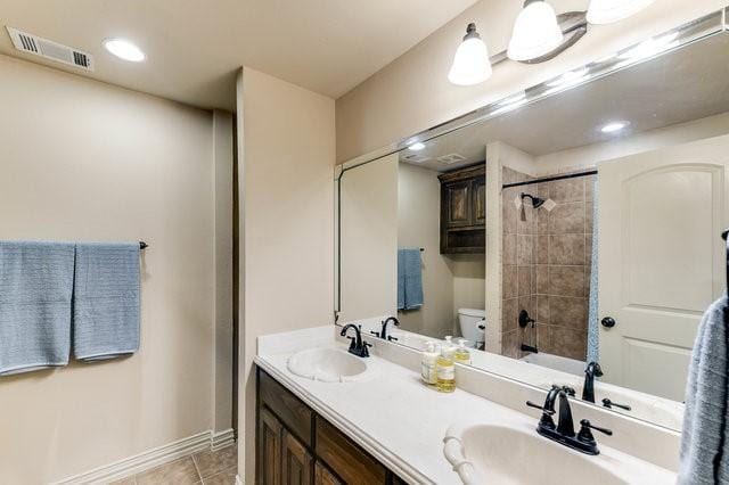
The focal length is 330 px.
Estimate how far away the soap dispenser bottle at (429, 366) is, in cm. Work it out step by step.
Edge pixels: (431, 341), (427, 385)
Actual size: about 18.4 cm
Size in the image = sqrt((431 - 427)^2 + (385 - 341)^2) = 44 px
Depth = focal length * actual size / size in the image = 330 * 18.4 / 44 = 138.0 cm
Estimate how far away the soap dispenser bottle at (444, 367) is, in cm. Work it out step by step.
Edge pixels: (445, 337), (445, 392)
Actual size: about 22.0 cm
Size in the image = 392 - 337 = 55 px
Depth = focal length * actual size / size in the image = 330 * 22.0 / 55 = 132.0 cm
